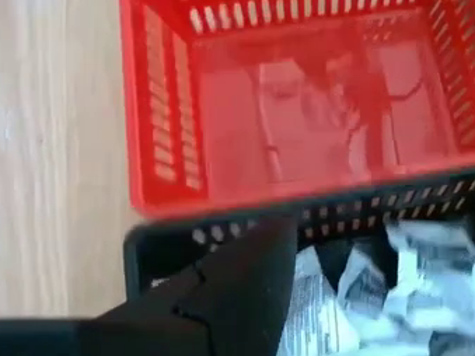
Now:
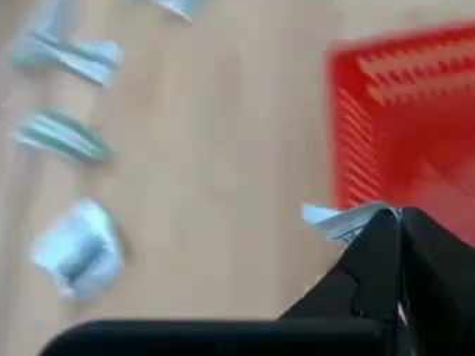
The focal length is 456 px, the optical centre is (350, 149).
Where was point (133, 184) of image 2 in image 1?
out of view
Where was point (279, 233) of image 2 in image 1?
[63, 198]
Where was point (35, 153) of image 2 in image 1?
out of view
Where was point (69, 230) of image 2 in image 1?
out of view
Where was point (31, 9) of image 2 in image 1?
out of view
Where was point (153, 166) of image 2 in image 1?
out of view
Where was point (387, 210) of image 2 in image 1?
on the gripper
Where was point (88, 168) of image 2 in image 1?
out of view
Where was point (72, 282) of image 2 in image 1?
out of view
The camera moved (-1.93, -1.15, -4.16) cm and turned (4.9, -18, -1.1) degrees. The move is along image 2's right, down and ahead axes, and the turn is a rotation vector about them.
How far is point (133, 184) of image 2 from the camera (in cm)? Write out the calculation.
Match in image 1: out of view, so can't triangulate
Estimated depth ≈ 31.1 cm
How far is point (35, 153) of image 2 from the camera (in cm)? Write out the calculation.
Match in image 1: out of view, so can't triangulate
Estimated depth ≈ 33.8 cm
